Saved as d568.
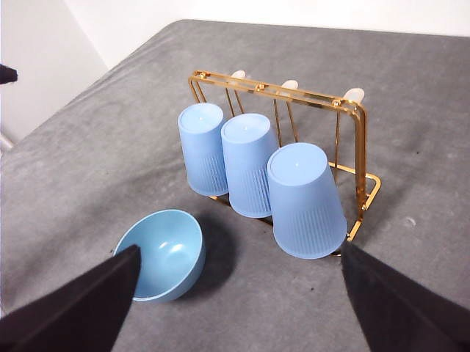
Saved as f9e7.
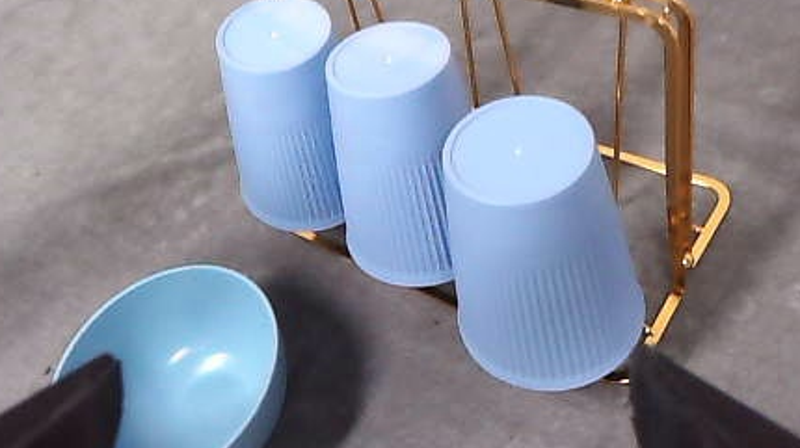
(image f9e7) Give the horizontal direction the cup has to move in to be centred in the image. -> left
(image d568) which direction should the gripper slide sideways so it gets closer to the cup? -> right
